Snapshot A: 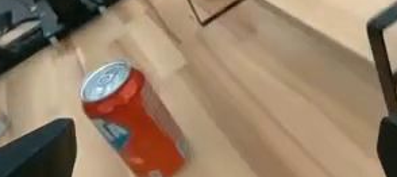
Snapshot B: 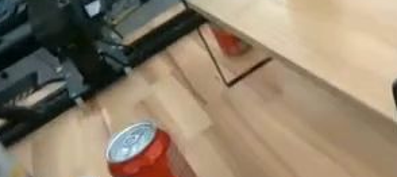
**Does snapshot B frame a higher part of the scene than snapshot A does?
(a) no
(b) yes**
(b) yes

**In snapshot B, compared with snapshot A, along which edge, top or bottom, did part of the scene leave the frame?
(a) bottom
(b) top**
(a) bottom

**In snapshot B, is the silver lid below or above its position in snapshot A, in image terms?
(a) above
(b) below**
(b) below

